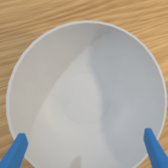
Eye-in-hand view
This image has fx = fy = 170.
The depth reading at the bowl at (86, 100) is 26 centimeters.
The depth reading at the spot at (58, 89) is 25 centimeters.
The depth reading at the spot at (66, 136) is 24 centimeters.
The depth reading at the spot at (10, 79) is 19 centimeters.
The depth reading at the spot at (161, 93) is 22 centimeters.
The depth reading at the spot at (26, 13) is 25 centimeters.
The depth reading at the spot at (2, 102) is 24 centimeters.
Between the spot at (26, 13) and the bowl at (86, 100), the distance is 15 centimeters.
